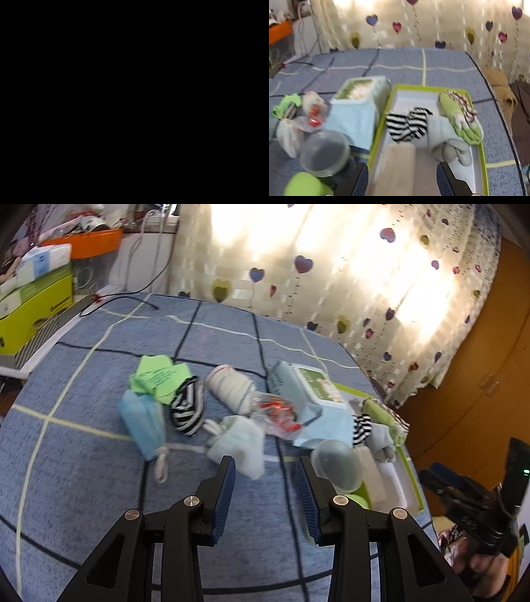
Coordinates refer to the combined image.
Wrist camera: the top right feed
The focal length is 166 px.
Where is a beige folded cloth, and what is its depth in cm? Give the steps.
Pixel: (393, 180)
Endpoints: (374, 175), (414, 178)
Size in the image = √((414 - 374)² + (178 - 175)²) = 40 px
True size ≈ 5.2 cm
Depth = focal length × true size / size in the image = 166 × 5.2 / 40 = 21.6 cm
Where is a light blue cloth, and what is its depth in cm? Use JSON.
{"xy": [353, 120], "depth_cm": 23.8}
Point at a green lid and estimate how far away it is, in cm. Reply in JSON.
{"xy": [304, 191], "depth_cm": 15.4}
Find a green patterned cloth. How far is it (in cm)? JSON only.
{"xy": [461, 115], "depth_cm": 21.4}
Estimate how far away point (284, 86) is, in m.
0.45
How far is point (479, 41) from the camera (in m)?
0.56
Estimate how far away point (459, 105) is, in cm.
23.9
